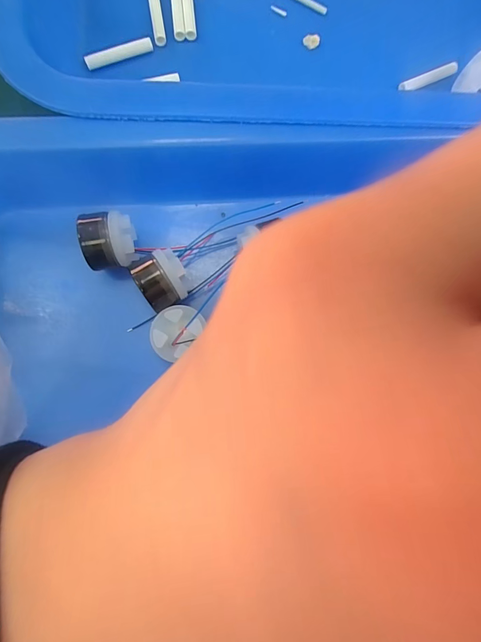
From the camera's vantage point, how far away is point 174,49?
0.152m

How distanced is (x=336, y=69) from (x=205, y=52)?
2.49 inches

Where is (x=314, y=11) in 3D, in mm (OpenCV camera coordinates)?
(36, -150, 160)

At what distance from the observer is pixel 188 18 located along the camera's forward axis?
152 millimetres

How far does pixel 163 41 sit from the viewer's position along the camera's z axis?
15.1 cm

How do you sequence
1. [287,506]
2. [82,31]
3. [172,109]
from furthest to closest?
[82,31], [172,109], [287,506]

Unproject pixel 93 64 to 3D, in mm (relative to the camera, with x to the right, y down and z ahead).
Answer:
(-65, -114, 146)

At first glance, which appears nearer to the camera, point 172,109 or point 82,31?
point 172,109

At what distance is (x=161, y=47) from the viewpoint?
15.1 cm

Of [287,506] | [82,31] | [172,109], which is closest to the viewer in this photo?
[287,506]

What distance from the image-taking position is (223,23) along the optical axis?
0.509 ft

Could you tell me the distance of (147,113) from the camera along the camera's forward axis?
118mm

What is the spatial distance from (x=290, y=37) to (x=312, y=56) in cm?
1.4

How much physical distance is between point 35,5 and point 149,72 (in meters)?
0.044

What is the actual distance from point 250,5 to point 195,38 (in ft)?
0.106

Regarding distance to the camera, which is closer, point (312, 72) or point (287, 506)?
point (287, 506)

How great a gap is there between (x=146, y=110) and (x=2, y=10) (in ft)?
0.195

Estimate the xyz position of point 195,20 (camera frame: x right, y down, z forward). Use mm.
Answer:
(-21, -139, 152)

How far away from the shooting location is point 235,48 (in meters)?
0.156

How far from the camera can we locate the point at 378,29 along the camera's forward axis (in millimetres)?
165

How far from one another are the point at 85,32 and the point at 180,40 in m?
0.042

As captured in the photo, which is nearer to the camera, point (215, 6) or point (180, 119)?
point (180, 119)

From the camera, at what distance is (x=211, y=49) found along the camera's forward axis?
0.154 meters
